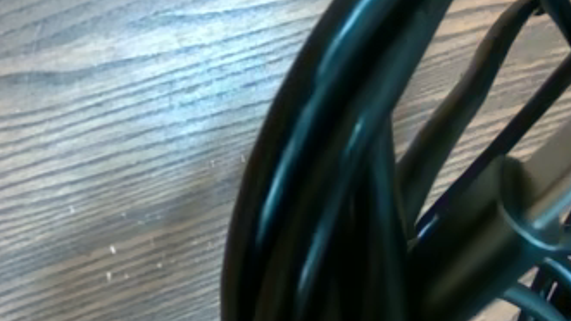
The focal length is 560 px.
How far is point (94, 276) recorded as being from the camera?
0.750 feet

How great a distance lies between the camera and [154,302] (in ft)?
0.763

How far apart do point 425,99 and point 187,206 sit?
0.389 feet

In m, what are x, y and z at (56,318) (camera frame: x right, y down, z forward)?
(-0.091, 0.063, 0.225)

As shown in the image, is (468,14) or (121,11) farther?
(468,14)

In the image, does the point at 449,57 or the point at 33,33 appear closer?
the point at 33,33

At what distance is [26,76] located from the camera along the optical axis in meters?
0.228

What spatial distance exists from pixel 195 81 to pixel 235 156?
3.5 centimetres

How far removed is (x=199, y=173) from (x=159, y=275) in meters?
0.045

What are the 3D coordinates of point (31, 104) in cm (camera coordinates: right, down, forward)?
(-10.0, -2.2, 22.8)

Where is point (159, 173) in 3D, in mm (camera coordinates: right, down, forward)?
(-52, 6, 236)

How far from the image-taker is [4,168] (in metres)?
0.225

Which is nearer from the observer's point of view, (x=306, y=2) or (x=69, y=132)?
(x=69, y=132)

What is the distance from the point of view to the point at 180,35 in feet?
0.788

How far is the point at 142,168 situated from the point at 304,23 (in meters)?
0.094

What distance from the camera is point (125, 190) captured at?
0.763 feet

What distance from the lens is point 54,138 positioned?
22.9 centimetres

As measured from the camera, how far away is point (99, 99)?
23.3cm

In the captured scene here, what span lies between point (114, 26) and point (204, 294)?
0.383ft

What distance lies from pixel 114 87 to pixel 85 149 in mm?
28

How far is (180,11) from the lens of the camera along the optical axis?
24.1 cm
